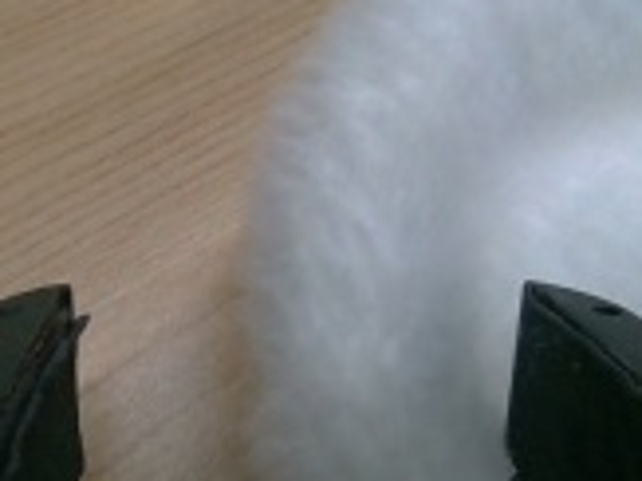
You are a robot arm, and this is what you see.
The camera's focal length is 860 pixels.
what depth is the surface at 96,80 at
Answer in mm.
143
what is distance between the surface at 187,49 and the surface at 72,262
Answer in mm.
43
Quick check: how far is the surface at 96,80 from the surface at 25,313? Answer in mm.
66
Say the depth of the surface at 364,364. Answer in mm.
126
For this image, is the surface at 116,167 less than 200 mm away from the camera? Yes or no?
yes
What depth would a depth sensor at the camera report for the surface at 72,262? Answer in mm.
131
